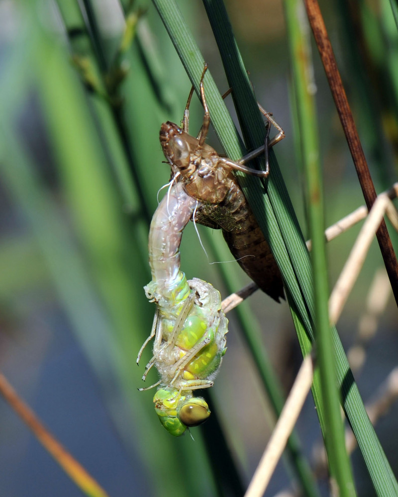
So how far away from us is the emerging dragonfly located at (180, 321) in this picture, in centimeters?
The camera is 15.0 centimeters from the emerging dragonfly located at (180, 321).
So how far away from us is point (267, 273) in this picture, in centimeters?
The camera is 16.0 centimeters from point (267, 273).
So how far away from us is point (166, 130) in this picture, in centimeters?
The camera is 15.3 centimeters from point (166, 130).
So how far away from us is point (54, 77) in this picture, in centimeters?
The camera is 21.1 centimeters from point (54, 77).
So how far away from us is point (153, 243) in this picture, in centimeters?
The camera is 14.8 centimeters from point (153, 243).
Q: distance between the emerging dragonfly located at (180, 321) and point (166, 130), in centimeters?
~4.3 centimeters
